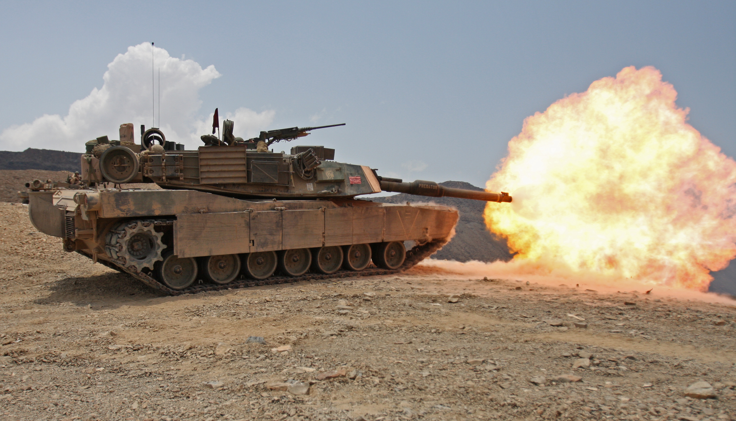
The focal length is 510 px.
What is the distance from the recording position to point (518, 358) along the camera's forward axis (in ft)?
19.8

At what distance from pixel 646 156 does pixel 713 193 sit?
1.90 meters

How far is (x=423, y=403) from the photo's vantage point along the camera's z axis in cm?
469

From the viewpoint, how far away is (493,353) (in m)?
6.26

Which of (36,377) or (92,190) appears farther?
(92,190)

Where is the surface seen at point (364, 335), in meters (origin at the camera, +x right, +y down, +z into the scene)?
(-0.05, 1.74, 7.17)

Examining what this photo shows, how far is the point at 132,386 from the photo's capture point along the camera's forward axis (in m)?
5.25

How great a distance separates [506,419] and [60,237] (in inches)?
456

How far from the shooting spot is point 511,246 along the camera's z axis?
1897 cm

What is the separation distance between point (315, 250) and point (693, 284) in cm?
1004

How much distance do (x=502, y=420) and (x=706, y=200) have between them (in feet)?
40.6

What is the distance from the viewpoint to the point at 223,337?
23.4ft

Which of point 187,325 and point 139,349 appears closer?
point 139,349

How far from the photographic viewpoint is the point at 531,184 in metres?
16.4

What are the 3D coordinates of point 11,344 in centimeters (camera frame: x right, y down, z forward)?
(-475, 178, 686)

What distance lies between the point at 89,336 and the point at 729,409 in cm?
755

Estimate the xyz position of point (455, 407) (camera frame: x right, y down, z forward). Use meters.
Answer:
(0.78, 1.77, 4.61)

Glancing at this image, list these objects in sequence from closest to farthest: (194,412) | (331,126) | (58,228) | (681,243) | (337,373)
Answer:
1. (194,412)
2. (337,373)
3. (58,228)
4. (681,243)
5. (331,126)

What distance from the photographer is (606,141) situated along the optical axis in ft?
49.8

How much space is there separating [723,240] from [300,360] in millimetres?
12488

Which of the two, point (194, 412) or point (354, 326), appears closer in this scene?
point (194, 412)

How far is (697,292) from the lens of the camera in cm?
1228

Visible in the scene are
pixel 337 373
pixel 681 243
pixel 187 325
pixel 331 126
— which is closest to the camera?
pixel 337 373
